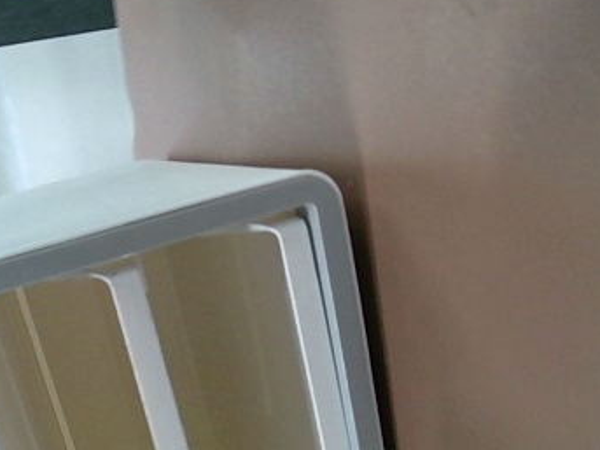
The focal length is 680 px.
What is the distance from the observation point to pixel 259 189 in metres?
0.25

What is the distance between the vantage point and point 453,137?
0.679ft

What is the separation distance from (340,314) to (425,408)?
48 millimetres

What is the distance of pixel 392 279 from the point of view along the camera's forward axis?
10.25 inches

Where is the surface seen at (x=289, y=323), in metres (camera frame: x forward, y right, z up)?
(0.283, -0.005, -0.041)

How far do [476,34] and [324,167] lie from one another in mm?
113

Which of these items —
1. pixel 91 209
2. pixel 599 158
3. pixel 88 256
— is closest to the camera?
pixel 599 158

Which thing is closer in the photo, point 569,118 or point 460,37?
point 569,118

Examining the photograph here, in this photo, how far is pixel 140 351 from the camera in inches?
9.67

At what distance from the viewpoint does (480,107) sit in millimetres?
193

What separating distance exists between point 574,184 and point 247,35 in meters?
0.21

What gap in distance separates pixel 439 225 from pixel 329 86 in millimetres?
81

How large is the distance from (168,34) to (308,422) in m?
0.30

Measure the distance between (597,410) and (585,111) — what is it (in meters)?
0.07

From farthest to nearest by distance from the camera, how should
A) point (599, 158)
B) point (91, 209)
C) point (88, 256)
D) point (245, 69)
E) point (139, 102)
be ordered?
point (139, 102) > point (245, 69) > point (91, 209) > point (88, 256) > point (599, 158)

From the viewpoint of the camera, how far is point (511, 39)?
17.7 cm

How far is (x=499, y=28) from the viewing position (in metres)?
0.18

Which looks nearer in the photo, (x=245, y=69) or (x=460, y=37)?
(x=460, y=37)

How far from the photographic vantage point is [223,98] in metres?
0.40

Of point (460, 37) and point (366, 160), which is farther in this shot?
point (366, 160)

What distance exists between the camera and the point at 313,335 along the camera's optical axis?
10.71 inches

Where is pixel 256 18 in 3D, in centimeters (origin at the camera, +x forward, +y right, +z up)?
(32.7, -2.1, 9.6)

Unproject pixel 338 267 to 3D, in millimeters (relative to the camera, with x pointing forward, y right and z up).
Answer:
(267, 14, -17)
